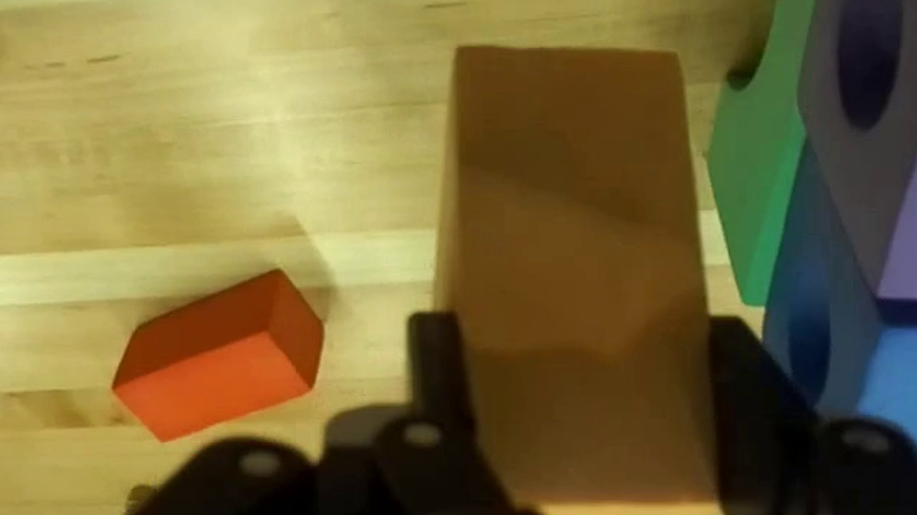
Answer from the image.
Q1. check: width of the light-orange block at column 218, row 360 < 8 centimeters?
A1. yes

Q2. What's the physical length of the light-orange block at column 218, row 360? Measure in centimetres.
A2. about 8.4 centimeters

